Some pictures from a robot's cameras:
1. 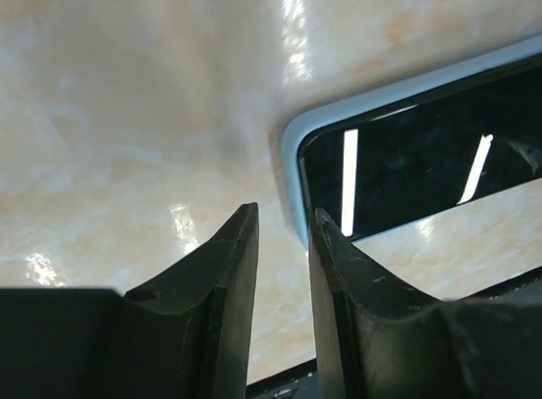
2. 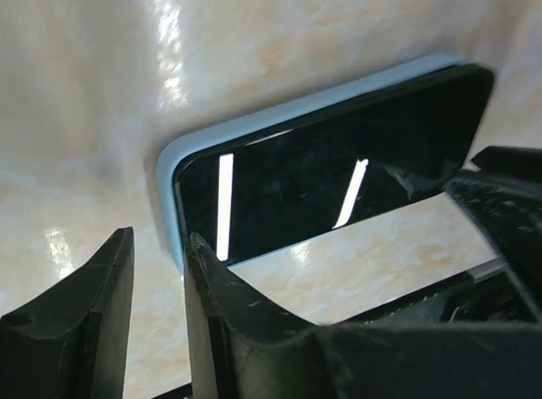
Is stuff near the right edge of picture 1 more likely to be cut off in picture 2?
No

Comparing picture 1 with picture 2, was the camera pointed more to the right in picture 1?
No

